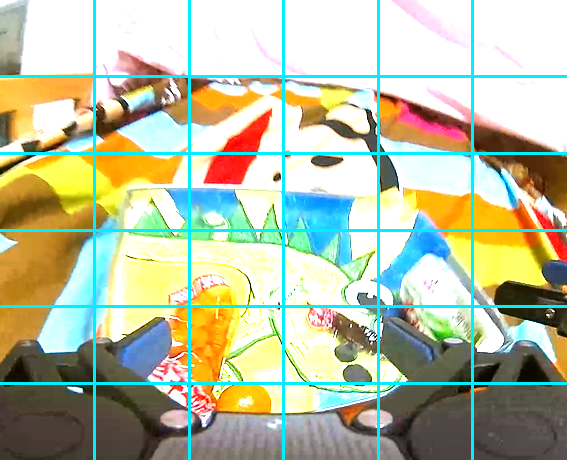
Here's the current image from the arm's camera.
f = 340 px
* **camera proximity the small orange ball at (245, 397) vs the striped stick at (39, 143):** The small orange ball
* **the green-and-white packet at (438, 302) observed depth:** 257 millimetres
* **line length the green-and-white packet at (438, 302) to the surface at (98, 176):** 360 millimetres
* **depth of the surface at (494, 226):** 437 millimetres
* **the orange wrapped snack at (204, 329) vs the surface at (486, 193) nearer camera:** The orange wrapped snack at (204, 329)
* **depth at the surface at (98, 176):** 326 millimetres
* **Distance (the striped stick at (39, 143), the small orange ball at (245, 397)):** 387 millimetres
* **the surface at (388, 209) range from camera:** 422 millimetres
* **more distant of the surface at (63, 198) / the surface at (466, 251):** The surface at (466, 251)
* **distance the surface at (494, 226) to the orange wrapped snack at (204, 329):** 440 millimetres
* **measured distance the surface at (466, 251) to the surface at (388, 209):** 125 millimetres
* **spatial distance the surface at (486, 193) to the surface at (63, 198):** 571 millimetres
